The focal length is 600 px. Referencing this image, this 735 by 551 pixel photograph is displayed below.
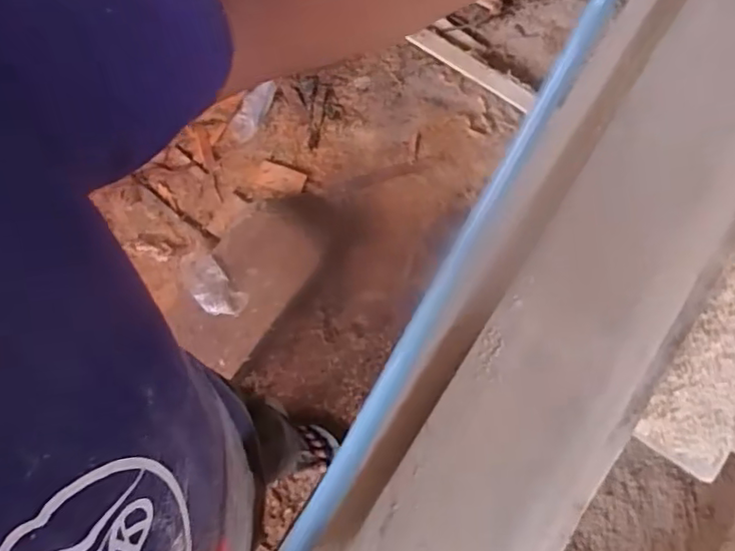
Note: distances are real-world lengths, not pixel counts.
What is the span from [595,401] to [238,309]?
0.98m

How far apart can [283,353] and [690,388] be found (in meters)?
0.90

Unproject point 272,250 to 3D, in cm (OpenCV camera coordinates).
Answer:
(-22.4, -5.8, 141.3)

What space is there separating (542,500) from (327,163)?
3.921 ft

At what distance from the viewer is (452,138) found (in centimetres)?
155.0

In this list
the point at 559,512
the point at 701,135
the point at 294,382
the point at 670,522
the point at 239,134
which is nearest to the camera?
the point at 559,512

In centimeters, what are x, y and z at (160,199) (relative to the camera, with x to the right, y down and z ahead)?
(-53.5, -19.6, 154.5)

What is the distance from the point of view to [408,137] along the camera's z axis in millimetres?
1567

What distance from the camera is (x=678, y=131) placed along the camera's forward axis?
584 mm

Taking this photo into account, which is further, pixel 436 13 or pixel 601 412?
pixel 601 412

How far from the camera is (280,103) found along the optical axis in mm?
1587

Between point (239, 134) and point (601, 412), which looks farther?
point (239, 134)

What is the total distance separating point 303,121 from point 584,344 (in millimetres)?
1207

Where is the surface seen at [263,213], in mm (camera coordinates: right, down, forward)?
(-252, -150, 1454)

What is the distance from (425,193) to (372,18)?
1133 mm

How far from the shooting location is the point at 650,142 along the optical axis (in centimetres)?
58.8

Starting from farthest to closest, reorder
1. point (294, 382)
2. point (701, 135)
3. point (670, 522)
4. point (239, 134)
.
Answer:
1. point (239, 134)
2. point (294, 382)
3. point (670, 522)
4. point (701, 135)

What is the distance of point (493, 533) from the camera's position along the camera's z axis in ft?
1.56

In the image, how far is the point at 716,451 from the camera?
59.0cm

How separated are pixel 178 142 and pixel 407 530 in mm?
1328

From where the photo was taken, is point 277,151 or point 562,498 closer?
point 562,498

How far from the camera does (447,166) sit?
1.52m

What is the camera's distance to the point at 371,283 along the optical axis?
1422mm
